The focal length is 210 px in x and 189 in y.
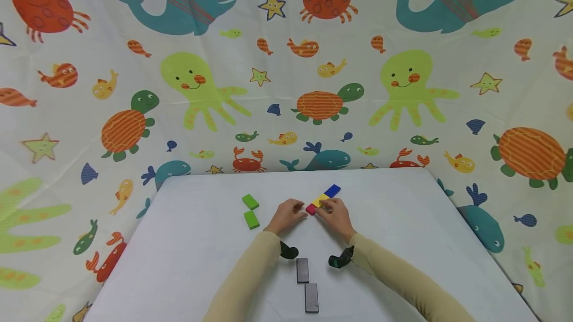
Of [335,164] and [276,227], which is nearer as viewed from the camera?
[276,227]

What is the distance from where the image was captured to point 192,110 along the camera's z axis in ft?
2.233

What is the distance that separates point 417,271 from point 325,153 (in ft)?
1.718

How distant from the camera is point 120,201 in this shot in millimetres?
599

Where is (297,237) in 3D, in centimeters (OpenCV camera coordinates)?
(1.7, 24.7, 61.5)

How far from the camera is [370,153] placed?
80.0cm

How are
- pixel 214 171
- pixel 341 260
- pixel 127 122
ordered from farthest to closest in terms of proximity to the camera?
1. pixel 214 171
2. pixel 127 122
3. pixel 341 260

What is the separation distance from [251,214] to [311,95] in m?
0.465

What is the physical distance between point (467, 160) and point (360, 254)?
46.2 centimetres

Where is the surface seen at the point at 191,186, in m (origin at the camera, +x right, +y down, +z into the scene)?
(-0.370, 0.102, 0.776)

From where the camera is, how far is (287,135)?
0.775 metres

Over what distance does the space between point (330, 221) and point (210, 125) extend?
0.526 metres

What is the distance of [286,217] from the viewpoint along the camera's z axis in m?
0.579

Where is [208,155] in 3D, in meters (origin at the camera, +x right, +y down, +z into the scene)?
(-0.318, -0.025, 0.807)

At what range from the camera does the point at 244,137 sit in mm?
769

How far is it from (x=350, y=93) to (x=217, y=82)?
40.9 cm

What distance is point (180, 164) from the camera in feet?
2.642

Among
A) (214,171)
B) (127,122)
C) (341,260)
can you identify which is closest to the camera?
(341,260)

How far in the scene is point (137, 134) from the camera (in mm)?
631

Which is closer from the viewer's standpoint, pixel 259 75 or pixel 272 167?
pixel 259 75

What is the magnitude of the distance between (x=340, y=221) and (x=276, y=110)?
17.32 inches

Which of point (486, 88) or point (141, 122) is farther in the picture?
point (141, 122)

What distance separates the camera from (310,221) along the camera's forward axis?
2.124 ft
